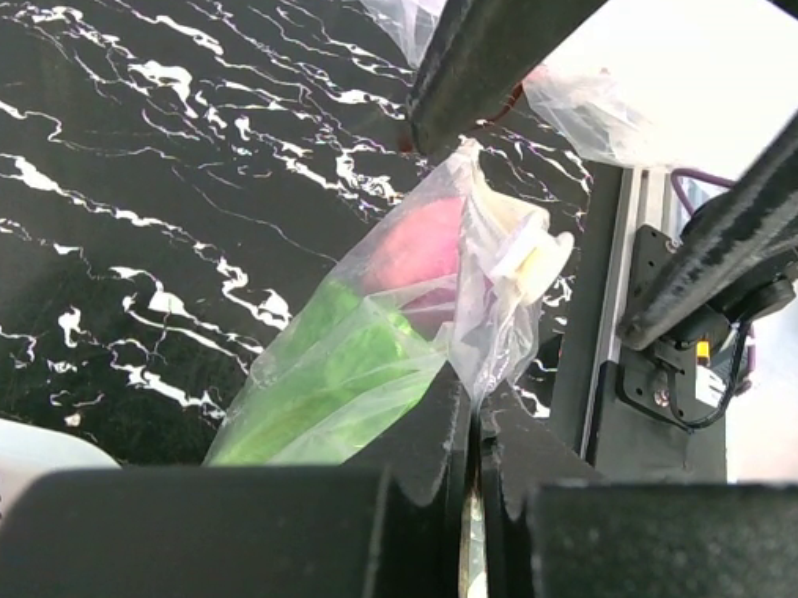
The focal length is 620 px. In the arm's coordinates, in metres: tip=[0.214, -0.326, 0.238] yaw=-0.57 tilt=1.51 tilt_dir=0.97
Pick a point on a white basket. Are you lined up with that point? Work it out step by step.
White basket: at (19, 452)
Where the gripper would land if it went straight down: (293, 569)
Gap right in the picture ~ -0.112 m
Gap up in the picture ~ 0.004 m
Picture right, in the arm's axes = (cos(yaw), sin(yaw)) = (cos(-0.57), sin(-0.57)) = (0.842, -0.540)
Picture up, in the arm's axes = (-sin(yaw), cos(yaw)) = (0.540, 0.842)
Move = gap right * picture right + gap up * picture up = -0.112 * (0.842, -0.540) + 0.004 * (0.540, 0.842) = (-0.092, 0.064) m
New position = tip + move = (0.214, -0.326) + (-0.092, 0.064) = (0.122, -0.262) m
Length of the move = sqrt((-0.092)**2 + 0.064**2) = 0.112 m
Lined up (within 0.02 m)? 0.112 >= 0.02, so no
